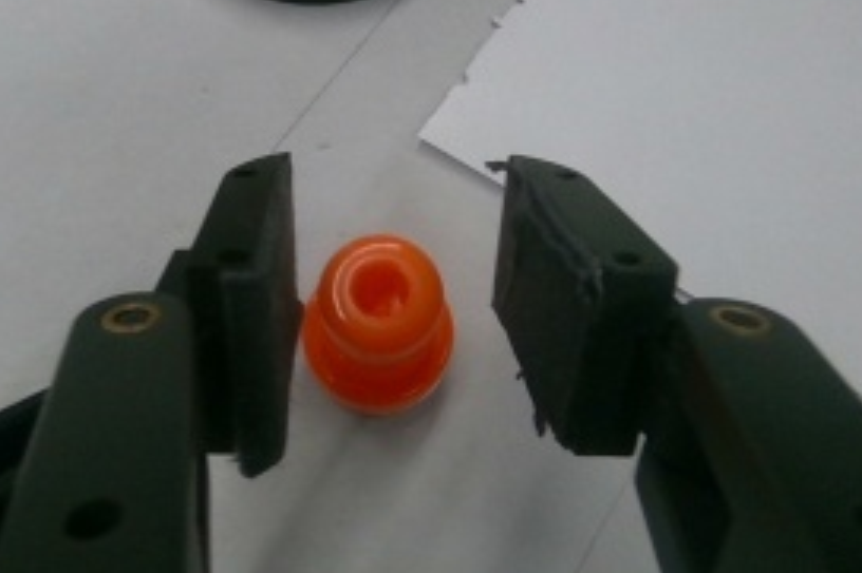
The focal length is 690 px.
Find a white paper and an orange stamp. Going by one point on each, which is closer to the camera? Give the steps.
White paper: pixel (774, 106), depth ≈ 14.3 cm
Orange stamp: pixel (381, 324), depth ≈ 9.7 cm
Depths: 9.7 < 14.3
Closer to the camera: orange stamp
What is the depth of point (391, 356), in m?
0.098
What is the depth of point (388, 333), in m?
0.097
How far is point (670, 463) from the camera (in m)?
0.076
